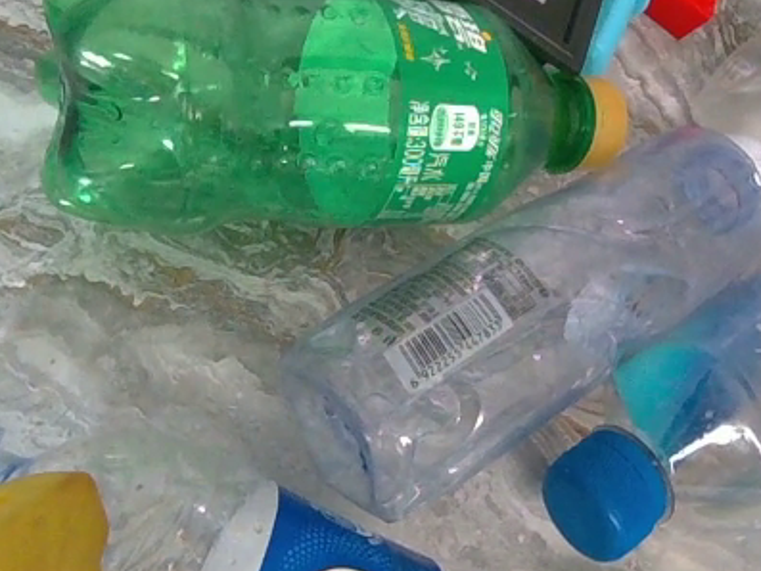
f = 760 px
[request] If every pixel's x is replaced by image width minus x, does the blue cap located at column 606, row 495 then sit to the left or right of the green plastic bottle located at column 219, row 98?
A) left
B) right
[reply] A
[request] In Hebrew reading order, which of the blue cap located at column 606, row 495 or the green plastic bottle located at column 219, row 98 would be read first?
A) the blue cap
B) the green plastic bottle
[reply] A
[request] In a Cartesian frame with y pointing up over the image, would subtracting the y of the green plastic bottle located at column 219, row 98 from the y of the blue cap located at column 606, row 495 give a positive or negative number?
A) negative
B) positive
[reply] A
